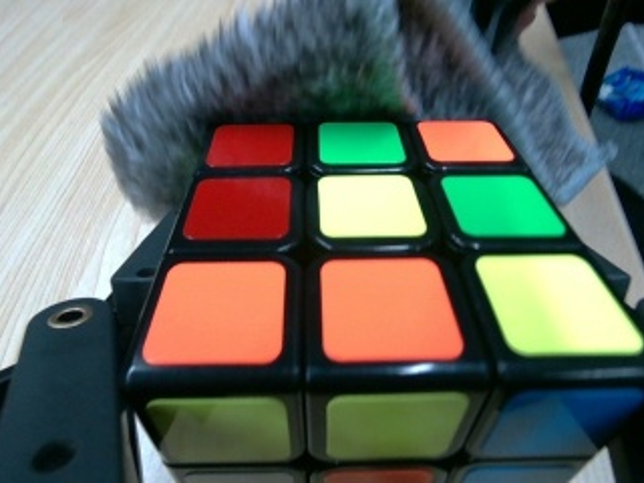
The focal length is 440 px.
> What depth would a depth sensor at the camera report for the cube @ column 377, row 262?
About 7.2 centimeters.
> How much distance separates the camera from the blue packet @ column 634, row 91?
The camera is 119.6 centimeters from the blue packet @ column 634, row 91.
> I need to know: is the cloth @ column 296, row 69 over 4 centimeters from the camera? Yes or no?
Yes.
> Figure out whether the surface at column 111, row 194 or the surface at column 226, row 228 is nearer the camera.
That's the surface at column 226, row 228.
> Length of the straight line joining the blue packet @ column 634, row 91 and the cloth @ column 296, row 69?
144.6 centimeters
